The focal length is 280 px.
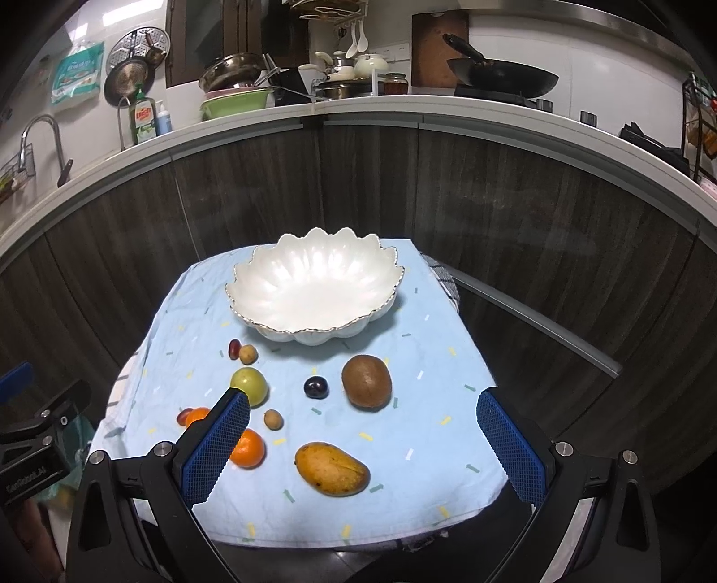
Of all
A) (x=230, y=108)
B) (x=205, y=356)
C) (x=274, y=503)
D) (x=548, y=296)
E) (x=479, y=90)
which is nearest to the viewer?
(x=274, y=503)

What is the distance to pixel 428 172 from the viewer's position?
1.740 ft

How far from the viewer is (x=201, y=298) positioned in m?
0.478

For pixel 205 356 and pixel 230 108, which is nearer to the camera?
pixel 205 356

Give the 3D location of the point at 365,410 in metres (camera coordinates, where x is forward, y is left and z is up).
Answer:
(0.308, -0.003, -0.118)

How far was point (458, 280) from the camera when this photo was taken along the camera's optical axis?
0.610m

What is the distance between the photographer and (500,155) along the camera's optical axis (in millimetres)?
395

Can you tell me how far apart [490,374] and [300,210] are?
2.417ft

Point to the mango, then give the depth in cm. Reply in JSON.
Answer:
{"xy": [332, 467], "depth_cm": 22.6}

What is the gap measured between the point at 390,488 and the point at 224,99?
43.81 inches

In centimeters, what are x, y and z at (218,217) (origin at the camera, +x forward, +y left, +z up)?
(64.8, 39.2, 25.0)

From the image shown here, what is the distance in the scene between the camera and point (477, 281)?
578mm

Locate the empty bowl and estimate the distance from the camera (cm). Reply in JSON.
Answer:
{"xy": [314, 287], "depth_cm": 49.1}

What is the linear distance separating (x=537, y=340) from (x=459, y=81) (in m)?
0.953

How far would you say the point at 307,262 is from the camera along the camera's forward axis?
52.3 centimetres

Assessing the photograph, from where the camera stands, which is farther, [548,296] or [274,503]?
[548,296]

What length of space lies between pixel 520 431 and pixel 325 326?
35.7cm

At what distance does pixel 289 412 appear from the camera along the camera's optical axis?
0.307m

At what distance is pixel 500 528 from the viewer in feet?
0.607
